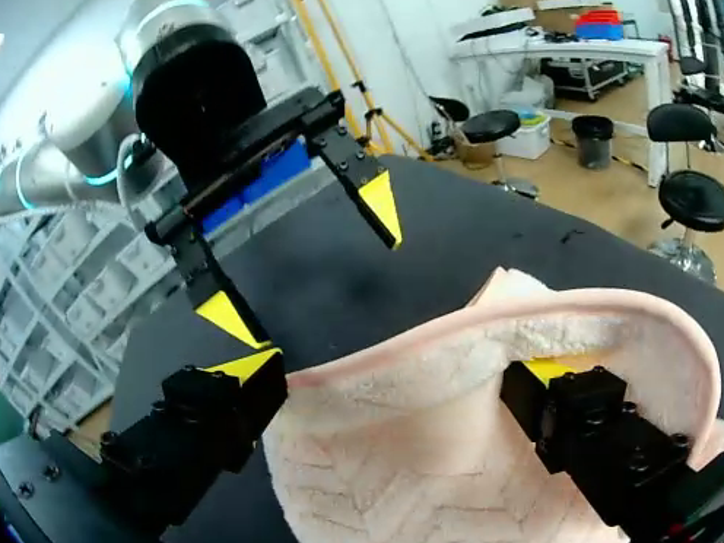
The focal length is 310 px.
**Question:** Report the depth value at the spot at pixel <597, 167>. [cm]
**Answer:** 124.5 centimeters.

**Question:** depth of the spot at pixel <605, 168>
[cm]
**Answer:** 123.0 centimeters.

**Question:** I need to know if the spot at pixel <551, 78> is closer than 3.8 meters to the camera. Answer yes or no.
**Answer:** Yes.

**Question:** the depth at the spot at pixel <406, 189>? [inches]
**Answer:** 16.5 inches.

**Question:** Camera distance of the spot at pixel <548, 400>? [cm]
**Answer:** 6.8 centimeters.

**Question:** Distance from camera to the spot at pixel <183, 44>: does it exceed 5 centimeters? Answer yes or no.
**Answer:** Yes.

